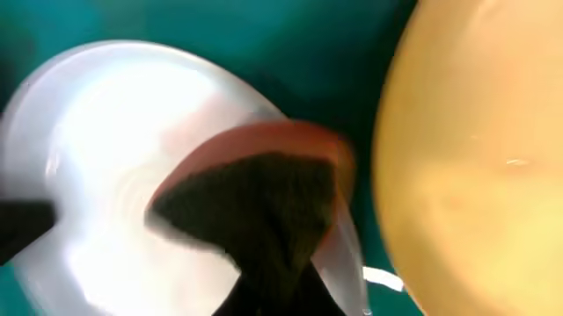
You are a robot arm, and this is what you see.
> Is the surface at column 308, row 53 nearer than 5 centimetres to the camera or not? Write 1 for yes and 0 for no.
0
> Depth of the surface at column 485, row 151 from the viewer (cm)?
It's about 8.8 centimetres away.
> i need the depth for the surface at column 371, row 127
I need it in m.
Approximately 0.107 metres.
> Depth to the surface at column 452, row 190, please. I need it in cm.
Maybe 9.1 centimetres.
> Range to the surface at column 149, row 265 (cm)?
15.4 centimetres or so.
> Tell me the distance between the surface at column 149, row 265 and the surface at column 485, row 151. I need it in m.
It comes to 0.161 metres.
